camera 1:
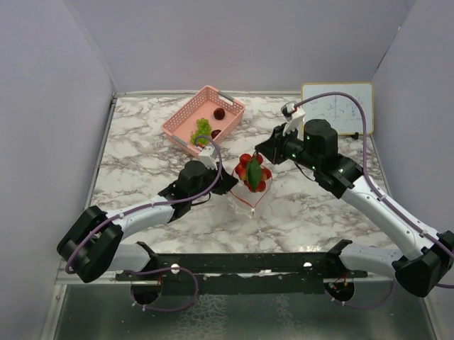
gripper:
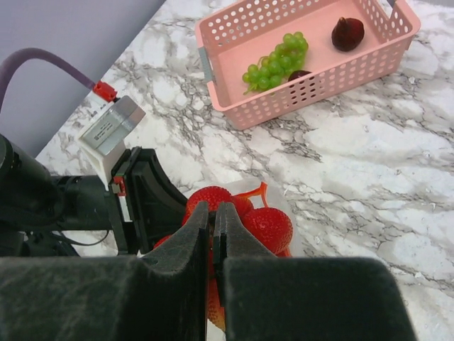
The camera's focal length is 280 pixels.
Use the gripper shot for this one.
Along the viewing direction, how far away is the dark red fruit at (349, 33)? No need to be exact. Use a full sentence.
The range from the camera to the dark red fruit at (349, 33) is 17 in.
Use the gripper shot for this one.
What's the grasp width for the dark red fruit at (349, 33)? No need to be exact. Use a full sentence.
A gripper closing on the dark red fruit at (349, 33) needs an opening of about 2 in.
